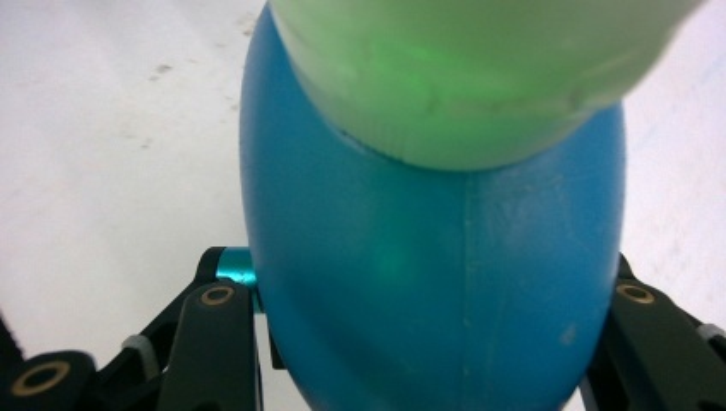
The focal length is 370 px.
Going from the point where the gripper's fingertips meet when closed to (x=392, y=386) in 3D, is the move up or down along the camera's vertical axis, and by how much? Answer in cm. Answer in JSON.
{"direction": "down", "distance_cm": 2.2}

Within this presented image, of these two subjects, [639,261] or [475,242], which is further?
[639,261]

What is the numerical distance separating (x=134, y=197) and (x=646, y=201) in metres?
0.312

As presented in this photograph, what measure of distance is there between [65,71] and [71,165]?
7.6cm

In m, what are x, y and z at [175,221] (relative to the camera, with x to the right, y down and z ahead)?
(-0.114, 0.010, 0.226)

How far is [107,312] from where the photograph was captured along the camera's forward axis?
0.688 feet

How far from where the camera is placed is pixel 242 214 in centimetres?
22.7

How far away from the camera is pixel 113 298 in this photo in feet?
0.696

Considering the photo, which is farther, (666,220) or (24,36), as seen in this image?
(24,36)

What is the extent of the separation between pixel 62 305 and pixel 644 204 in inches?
13.59

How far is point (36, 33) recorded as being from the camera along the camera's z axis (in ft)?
0.895

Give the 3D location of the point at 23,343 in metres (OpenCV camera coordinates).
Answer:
(-0.189, 0.077, 0.206)

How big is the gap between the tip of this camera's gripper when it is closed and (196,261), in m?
0.152

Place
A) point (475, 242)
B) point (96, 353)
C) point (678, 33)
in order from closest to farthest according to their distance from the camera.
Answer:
point (475, 242), point (96, 353), point (678, 33)

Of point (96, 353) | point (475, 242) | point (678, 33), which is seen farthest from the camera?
point (678, 33)

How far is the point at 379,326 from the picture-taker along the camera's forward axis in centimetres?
5.8

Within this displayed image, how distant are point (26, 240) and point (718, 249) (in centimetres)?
40.5

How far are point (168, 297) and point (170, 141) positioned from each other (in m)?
0.101

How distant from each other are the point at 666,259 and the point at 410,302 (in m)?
0.225

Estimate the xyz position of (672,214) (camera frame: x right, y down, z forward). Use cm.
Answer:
(18.2, 0.6, 21.7)

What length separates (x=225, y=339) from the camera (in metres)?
0.064

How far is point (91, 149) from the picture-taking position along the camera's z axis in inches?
9.52

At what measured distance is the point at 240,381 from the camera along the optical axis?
0.181 ft

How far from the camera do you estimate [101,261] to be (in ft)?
0.719

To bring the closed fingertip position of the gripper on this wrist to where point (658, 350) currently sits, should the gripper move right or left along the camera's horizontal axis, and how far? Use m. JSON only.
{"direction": "right", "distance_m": 0.039}

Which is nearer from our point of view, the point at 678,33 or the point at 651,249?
the point at 651,249

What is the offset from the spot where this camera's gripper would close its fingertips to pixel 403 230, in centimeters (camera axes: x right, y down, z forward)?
(-0.3, -0.3, -5.6)
